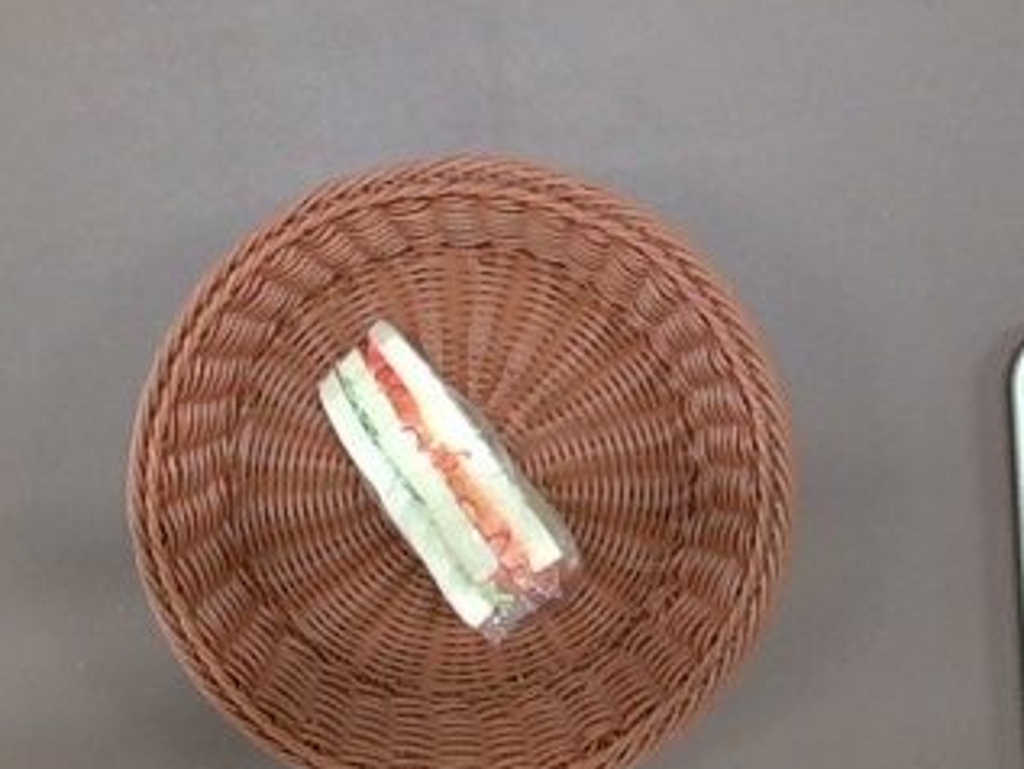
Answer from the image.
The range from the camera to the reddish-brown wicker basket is 58.2 cm.
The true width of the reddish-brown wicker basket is 29.0 cm.
